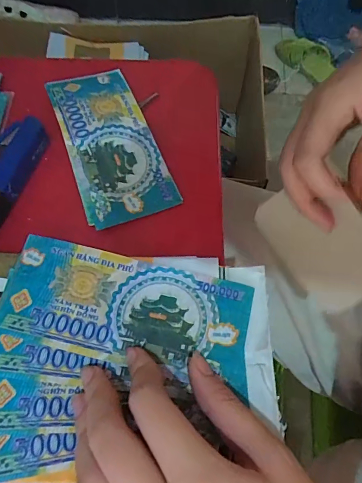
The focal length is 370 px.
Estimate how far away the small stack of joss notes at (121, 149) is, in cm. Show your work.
Edges: (91, 74), (137, 219)
Actual span ≈ 11.4 cm
Span in pixels = sqrt((137 - 91)^2 + (219 - 74)^2) = 152 px
Distance from the camera = focal length * actual span / span in pixels = 370 * 11.4 / 152 = 27.8 cm
